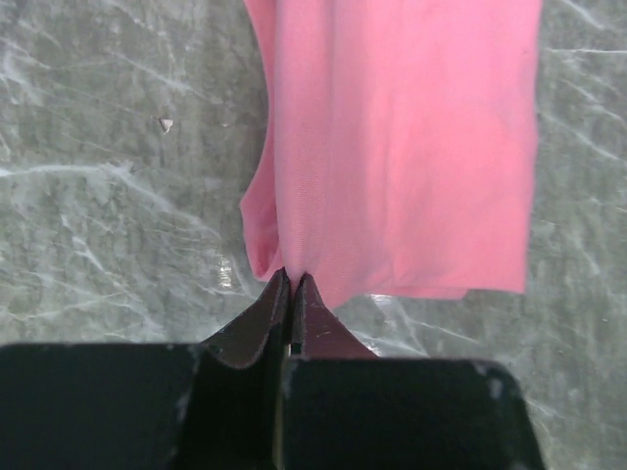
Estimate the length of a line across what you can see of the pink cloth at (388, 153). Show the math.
Actual span ≈ 19.7 cm
Edge pixels: (263, 153), (535, 153)
Span in pixels = 535 − 263 = 272 px
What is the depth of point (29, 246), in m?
0.24
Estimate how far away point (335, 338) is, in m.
0.09
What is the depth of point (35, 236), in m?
0.24
